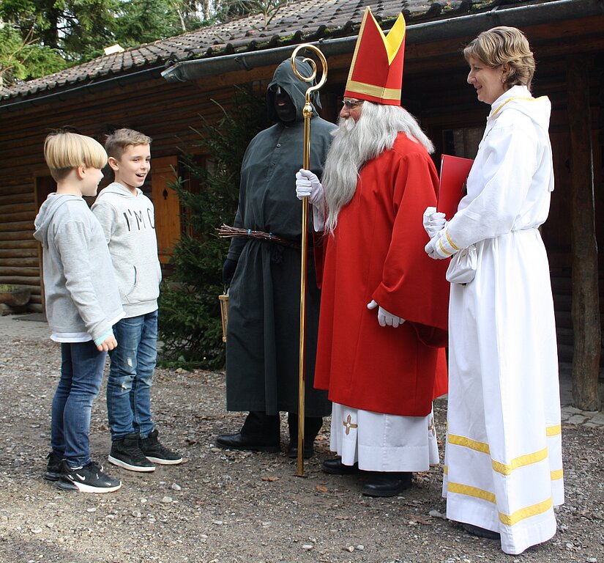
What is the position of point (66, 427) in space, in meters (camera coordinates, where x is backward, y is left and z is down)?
(-3.25, 1.08, 0.67)

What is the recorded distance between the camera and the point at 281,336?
3939 millimetres

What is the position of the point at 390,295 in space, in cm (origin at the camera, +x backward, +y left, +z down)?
(-314, -39, 6)

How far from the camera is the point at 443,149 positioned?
759 centimetres

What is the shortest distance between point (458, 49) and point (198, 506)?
3931 mm

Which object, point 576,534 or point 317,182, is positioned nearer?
point 576,534

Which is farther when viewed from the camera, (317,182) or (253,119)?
(253,119)

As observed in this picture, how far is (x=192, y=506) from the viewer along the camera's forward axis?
10.7 feet

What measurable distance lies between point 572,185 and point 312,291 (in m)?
2.72

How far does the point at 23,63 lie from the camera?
1838cm

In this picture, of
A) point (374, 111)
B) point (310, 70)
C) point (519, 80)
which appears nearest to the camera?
point (519, 80)

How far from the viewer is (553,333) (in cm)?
290

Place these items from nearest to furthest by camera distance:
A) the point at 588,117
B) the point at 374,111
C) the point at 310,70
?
the point at 374,111 → the point at 310,70 → the point at 588,117

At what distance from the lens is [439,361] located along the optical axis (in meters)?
3.51

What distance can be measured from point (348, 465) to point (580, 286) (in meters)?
2.85

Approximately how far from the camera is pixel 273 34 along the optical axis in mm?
6164

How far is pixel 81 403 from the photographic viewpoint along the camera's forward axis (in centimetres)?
324

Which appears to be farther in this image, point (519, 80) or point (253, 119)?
point (253, 119)

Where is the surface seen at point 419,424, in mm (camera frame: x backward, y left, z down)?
(-3316, -552, 670)

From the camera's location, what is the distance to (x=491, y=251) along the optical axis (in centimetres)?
279

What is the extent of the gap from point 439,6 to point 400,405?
10.5 ft

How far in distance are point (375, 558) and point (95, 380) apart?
4.88 feet

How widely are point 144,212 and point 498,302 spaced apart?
1.83 m
